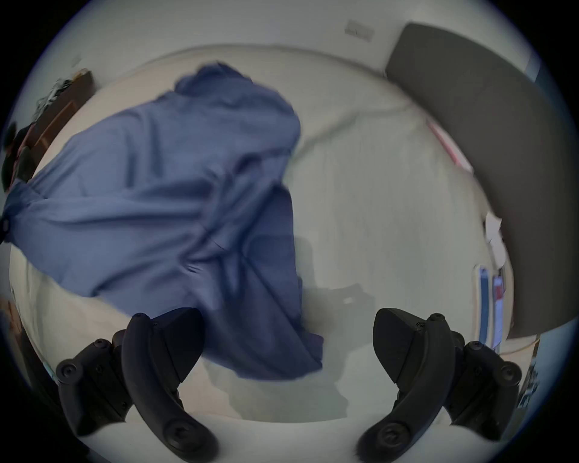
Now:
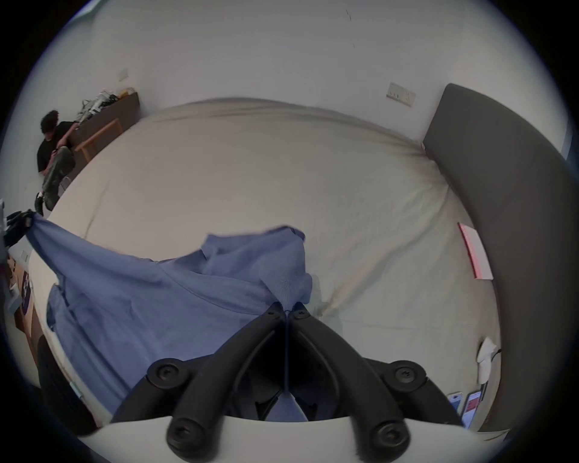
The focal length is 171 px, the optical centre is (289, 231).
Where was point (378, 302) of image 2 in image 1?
[359, 144]
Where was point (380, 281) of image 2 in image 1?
[354, 129]
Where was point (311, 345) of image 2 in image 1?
on the gripper
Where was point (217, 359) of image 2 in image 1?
on the gripper
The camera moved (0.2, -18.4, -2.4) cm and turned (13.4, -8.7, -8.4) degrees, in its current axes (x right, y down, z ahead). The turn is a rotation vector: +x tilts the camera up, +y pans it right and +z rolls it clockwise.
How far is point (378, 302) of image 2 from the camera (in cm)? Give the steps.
In image 1: (359, 144)
Lens distortion: too large to triangulate
Depth by eye ≈ 25.3 cm
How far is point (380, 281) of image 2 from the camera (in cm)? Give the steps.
In image 1: (354, 129)
Lens distortion: too large to triangulate
Depth by eye ≈ 27.6 cm
